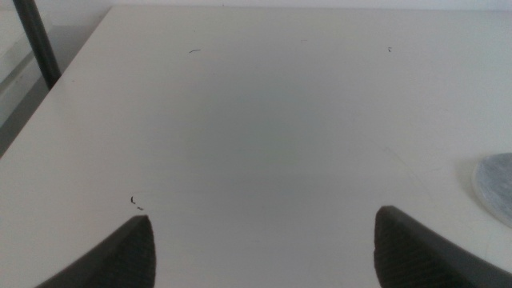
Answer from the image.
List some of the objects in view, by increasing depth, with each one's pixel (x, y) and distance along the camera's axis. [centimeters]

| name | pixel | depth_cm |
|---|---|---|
| gray round disc | [492, 177] | 29.1 |
| black metal pole | [36, 29] | 36.8 |

